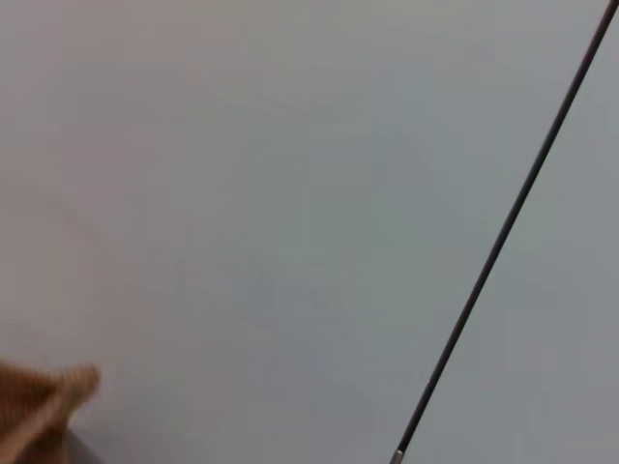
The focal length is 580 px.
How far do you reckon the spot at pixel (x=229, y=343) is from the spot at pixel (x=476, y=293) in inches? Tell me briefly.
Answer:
roughly 5.8 in
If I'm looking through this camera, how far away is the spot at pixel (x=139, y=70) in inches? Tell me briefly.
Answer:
It's about 14.0 in away.
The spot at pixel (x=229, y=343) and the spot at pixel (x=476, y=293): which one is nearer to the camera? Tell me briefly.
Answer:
The spot at pixel (x=476, y=293) is the nearer one.
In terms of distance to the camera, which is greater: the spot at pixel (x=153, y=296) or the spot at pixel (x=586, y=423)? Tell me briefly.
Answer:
That's the spot at pixel (x=153, y=296).
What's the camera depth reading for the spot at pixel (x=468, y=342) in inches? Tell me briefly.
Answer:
Depth: 11.2 in.
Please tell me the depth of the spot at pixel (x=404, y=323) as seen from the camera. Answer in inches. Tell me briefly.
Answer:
About 11.7 in.
